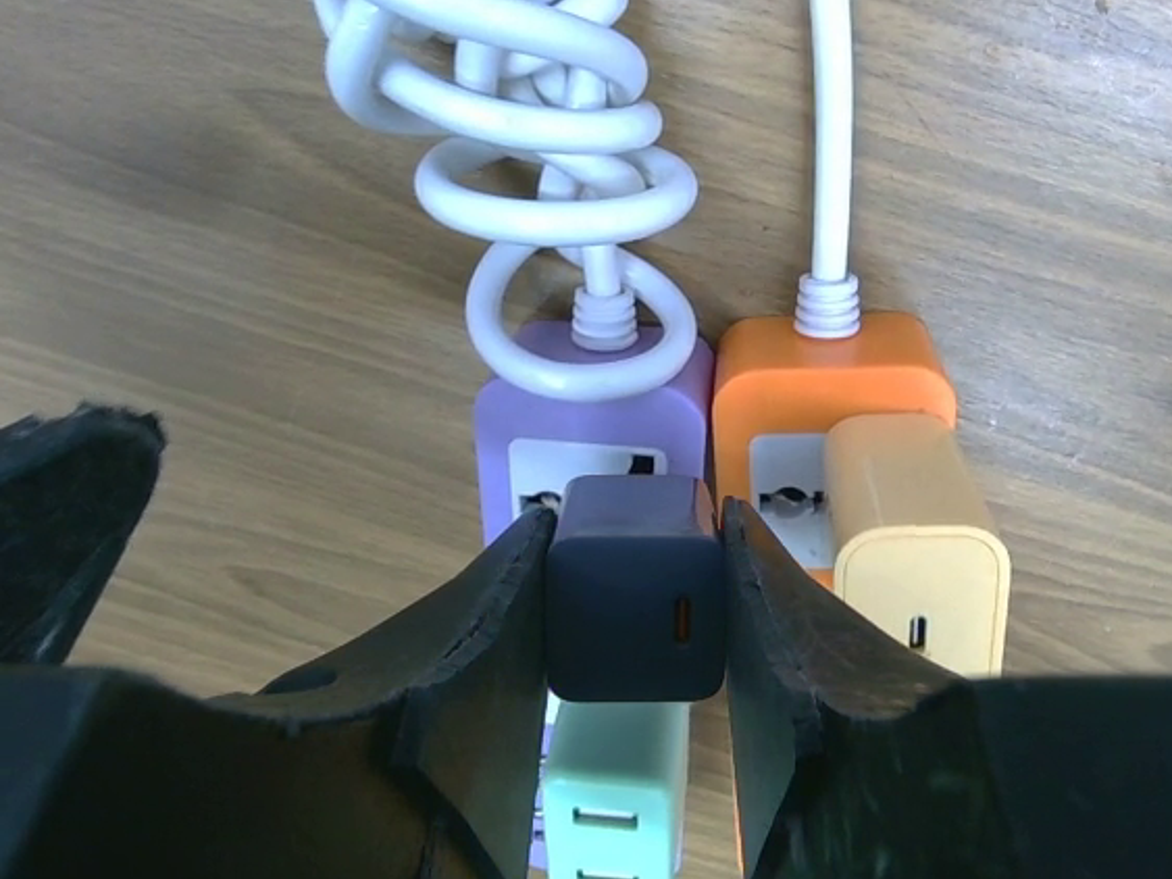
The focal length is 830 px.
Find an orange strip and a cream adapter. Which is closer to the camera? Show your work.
Orange strip: pixel (833, 359), depth ≈ 16.5 cm
Cream adapter: pixel (916, 540), depth ≈ 12.8 cm
Depths: 12.8 < 16.5
Answer: cream adapter
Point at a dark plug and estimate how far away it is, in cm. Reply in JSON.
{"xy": [629, 540], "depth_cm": 12.6}
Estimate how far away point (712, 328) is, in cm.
19.2
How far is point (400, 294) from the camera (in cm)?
19.7
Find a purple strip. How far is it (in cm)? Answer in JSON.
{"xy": [594, 419], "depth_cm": 16.8}
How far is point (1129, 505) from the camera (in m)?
0.20
